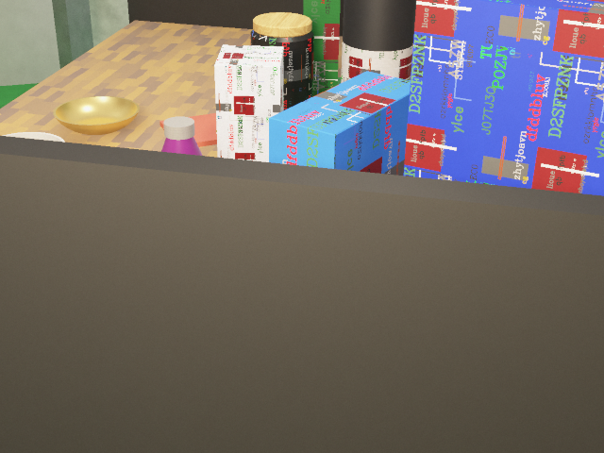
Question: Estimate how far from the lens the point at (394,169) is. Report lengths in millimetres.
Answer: 779 mm

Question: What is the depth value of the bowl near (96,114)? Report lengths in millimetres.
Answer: 1238 mm

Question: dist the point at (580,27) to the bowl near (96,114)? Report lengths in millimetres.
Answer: 810 mm

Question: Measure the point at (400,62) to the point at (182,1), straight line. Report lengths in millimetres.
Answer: 775 mm

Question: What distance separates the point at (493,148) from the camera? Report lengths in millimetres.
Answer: 656 mm

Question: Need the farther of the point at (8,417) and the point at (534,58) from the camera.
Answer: The point at (534,58)

